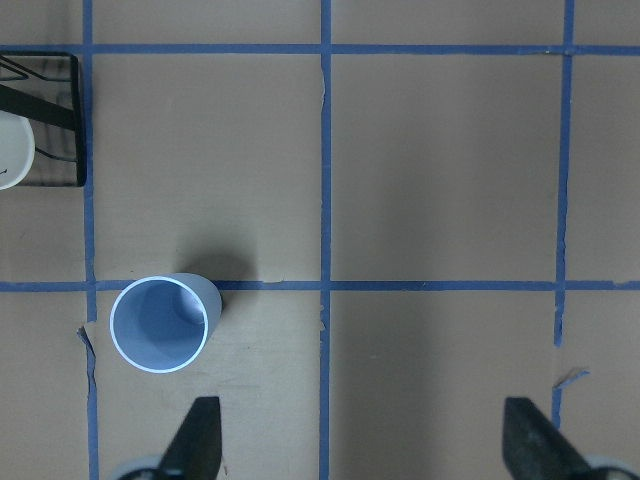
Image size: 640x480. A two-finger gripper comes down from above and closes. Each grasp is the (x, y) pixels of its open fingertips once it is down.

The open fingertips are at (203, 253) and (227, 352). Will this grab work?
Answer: No

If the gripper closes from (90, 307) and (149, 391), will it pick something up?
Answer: No

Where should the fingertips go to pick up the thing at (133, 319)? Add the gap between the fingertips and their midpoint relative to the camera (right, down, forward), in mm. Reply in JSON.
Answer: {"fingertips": [[139, 275], [197, 362]], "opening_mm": 90, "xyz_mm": [-135, 69, 400]}

